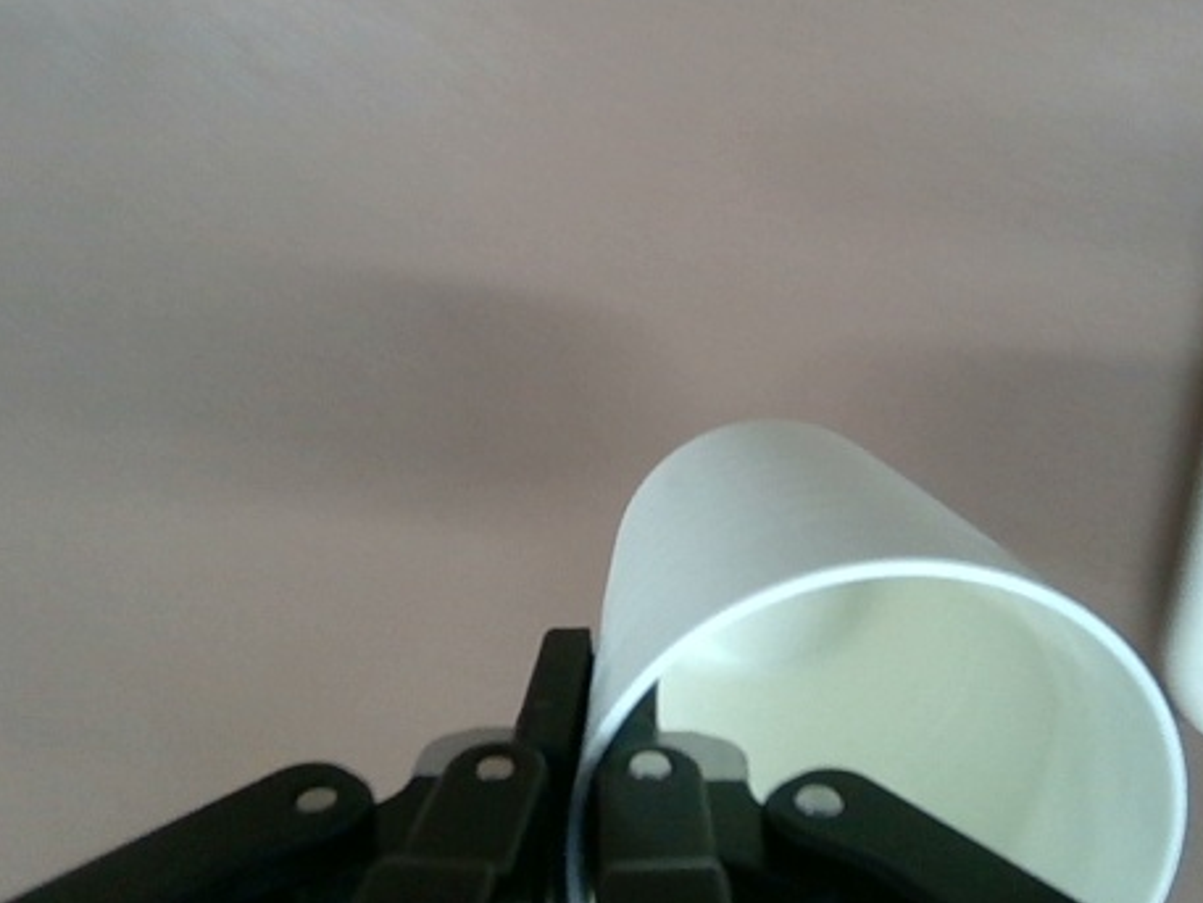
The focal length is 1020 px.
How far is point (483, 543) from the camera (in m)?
0.328
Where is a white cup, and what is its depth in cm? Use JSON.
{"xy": [819, 619], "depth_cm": 21.5}
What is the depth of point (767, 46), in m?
0.287
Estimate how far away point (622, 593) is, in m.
0.163
